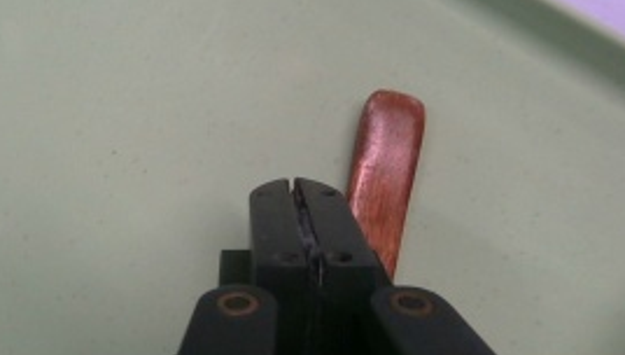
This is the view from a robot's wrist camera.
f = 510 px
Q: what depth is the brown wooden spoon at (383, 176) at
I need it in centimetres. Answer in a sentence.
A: The distance from the camera to the brown wooden spoon at (383, 176) is 13.2cm.
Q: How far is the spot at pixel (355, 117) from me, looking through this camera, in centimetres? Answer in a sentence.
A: The camera's distance to the spot at pixel (355, 117) comes out to 14.1cm.
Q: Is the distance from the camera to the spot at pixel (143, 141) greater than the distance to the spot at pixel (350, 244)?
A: yes
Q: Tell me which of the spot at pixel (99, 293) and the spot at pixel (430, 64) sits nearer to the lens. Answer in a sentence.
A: Comparing how far the spot at pixel (99, 293) and the spot at pixel (430, 64) are from the camera, the nearer is the spot at pixel (99, 293).
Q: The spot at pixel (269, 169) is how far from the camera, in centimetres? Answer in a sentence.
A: The depth of the spot at pixel (269, 169) is 13.6cm.
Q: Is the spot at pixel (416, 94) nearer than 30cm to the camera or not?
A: yes
